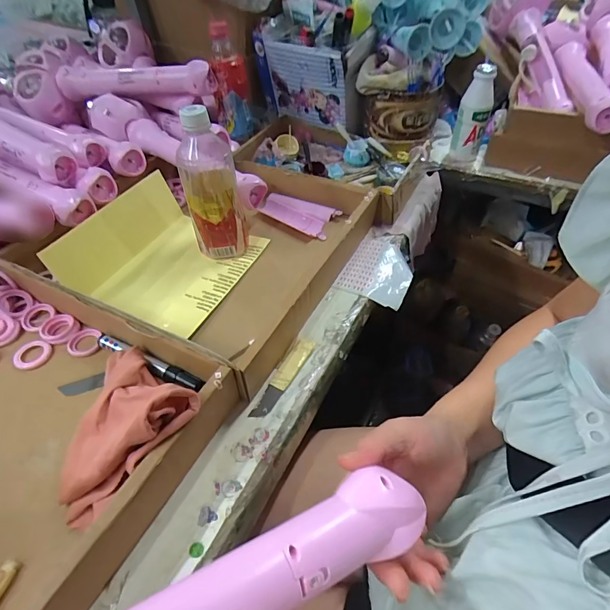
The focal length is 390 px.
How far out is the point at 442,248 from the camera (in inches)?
36.76

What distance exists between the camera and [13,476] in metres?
0.347

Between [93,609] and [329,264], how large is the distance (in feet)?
1.221

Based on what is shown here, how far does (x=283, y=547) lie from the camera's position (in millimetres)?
197

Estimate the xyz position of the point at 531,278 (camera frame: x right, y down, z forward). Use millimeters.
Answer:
(509, -60, 882)

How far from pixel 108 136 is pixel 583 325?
0.676 metres

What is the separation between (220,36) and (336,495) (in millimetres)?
679

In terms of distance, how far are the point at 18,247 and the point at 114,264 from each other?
122 millimetres

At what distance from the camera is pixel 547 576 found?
0.187 m

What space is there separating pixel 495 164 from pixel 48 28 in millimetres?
1064

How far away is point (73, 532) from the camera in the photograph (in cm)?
30.8

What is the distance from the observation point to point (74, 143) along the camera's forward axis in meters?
0.551

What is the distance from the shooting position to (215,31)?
23.94 inches

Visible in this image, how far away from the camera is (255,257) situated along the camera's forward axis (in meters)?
0.532

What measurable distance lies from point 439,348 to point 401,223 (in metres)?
0.561

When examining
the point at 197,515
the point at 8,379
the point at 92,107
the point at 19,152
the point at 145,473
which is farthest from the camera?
the point at 92,107

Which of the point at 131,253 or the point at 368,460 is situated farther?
the point at 131,253

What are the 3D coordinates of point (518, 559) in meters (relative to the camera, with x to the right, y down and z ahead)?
(0.109, 0.130, 0.200)

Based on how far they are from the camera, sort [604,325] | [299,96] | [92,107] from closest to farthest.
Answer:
[604,325]
[92,107]
[299,96]

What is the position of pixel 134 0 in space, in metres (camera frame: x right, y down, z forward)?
(-0.301, -0.538, 0.694)

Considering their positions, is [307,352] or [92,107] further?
[92,107]

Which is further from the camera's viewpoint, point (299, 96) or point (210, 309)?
point (299, 96)

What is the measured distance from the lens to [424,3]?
26.67 inches
